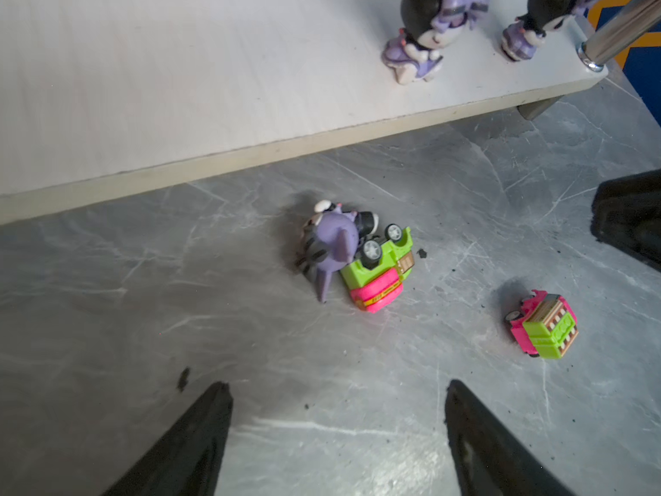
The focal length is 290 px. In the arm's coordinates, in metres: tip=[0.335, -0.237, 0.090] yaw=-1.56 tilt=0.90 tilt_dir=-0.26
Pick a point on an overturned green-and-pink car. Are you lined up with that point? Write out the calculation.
Overturned green-and-pink car: at (379, 270)
Going straight down, the gripper lands at: (290, 383)
Error right in the image ≈ 0.046 m
Error up in the image ≈ 0.058 m
Image right, in the arm's axes = (cos(yaw), sin(yaw)) = (cos(-1.56), sin(-1.56)) = (0.011, -1.000)
Image up, in the arm's axes = (-sin(yaw), cos(yaw)) = (1.000, 0.011)
Move = error right × image right + error up × image up = 0.046 × (0.011, -1.000) + 0.058 × (1.000, 0.011) = (0.059, -0.045) m
Target = tip + move = (0.335, -0.237) + (0.059, -0.045) = (0.394, -0.282) m
Distance to move = √(0.059² + (-0.045)²) = 0.074 m
Lined up (within 0.02 m)? 0.074 ≥ 0.02, so no
